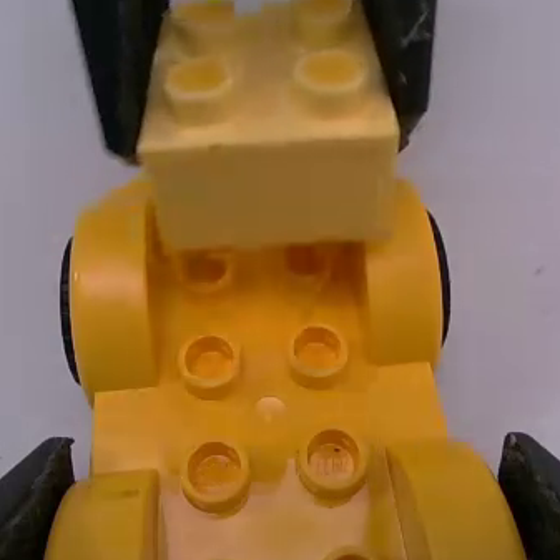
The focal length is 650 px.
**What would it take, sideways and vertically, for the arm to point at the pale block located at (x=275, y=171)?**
Left: 0.3 cm, up: 4.3 cm.

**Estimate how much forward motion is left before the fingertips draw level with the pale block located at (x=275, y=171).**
Approximately 0.9 cm.

